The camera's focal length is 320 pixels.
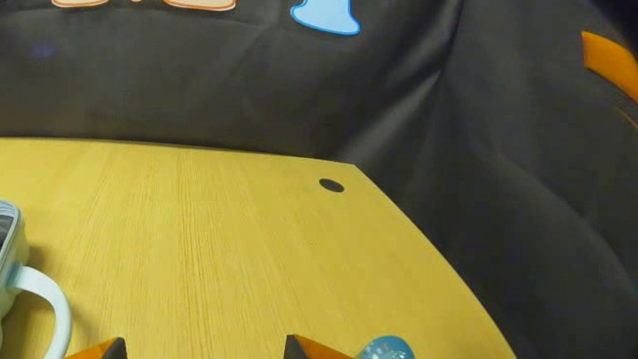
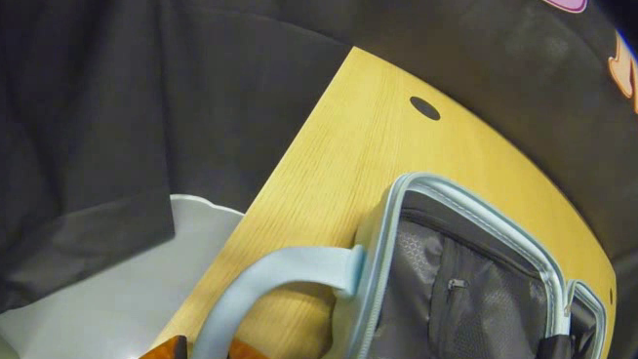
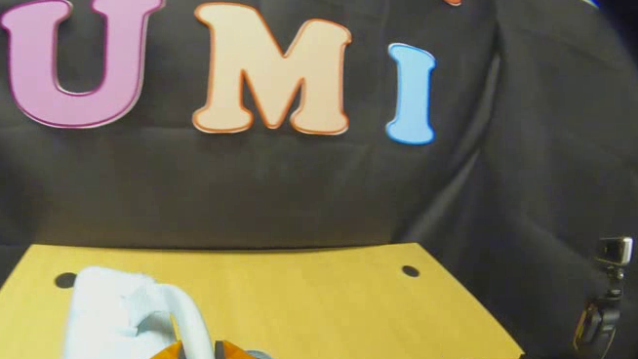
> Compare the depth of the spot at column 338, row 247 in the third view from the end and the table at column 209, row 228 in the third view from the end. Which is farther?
The spot at column 338, row 247 in the third view from the end
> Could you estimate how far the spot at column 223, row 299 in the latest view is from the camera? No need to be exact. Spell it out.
Fifty-eight centimetres
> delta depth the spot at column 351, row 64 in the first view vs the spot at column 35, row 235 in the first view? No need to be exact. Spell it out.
Forty-two centimetres
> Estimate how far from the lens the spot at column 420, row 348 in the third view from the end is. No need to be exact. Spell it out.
Thirty-one centimetres
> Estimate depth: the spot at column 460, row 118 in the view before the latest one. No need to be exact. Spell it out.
Fifty-nine centimetres
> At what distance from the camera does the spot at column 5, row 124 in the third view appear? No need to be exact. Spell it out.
Thirty-six centimetres
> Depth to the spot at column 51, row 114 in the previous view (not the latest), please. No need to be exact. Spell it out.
Thirty-six centimetres
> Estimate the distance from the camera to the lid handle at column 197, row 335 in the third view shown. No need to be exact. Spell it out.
Eleven centimetres
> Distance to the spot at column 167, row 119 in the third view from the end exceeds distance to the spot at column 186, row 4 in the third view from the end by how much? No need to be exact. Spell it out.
Eleven centimetres
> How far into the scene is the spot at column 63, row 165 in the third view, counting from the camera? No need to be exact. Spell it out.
Forty-six centimetres
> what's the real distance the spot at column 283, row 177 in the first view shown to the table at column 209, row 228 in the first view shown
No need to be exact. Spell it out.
Twenty-five centimetres
